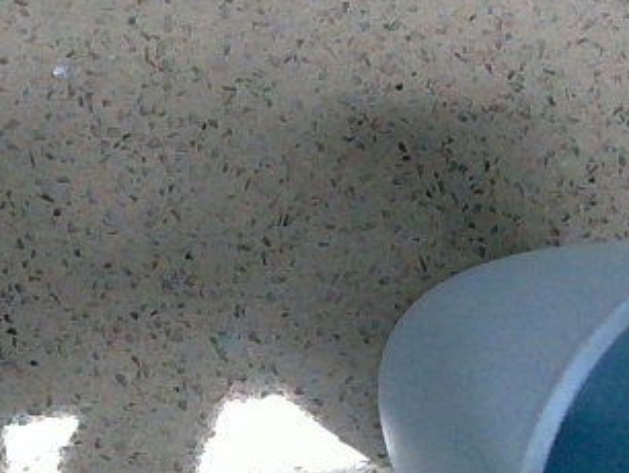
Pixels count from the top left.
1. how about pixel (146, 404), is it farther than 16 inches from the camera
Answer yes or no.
No
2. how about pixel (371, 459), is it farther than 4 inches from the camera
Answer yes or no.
Yes
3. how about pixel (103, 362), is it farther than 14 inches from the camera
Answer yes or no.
No
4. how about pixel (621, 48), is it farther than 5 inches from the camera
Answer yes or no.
Yes
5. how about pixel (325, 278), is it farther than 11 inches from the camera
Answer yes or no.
No
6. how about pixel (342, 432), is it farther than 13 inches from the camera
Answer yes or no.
No
